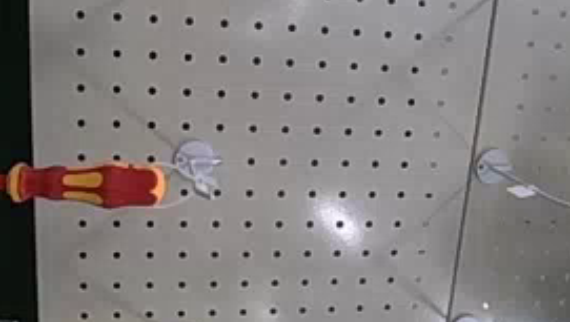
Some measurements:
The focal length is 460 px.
(1) Which is at less depth: the spot at pixel (360, 251) or the spot at pixel (127, 112)?
Solution: Between the spot at pixel (360, 251) and the spot at pixel (127, 112), the one closer to the camera is the spot at pixel (127, 112).
(2) Between the board at (112, 114) and the spot at pixel (242, 186), how far is it (centimeters)?
Solution: The distance separating the spot at pixel (242, 186) and the board at (112, 114) is roughly 12.7 cm.
(3) Roughly how far is the spot at pixel (360, 251) from the spot at pixel (510, 251) in the actual scene (centimeters)?
Solution: The distance separating the spot at pixel (360, 251) and the spot at pixel (510, 251) is roughly 15.9 cm.
(4) So which is further, the spot at pixel (524, 41) or the board at (112, 114)?
Solution: Out of the spot at pixel (524, 41) and the board at (112, 114), the one further from the camera is the spot at pixel (524, 41).
(5) From the camera, how far is the spot at pixel (510, 251) (centimeters)?
Solution: The depth of the spot at pixel (510, 251) is 48.3 cm.
(6) Depth estimate for the spot at pixel (167, 114), please. I need it in centimeters.
Solution: Looking through the camera, the spot at pixel (167, 114) is about 37.7 cm away.
(7) Under 60 cm from the camera, the spot at pixel (242, 186)? (Y/N)
Solution: Y
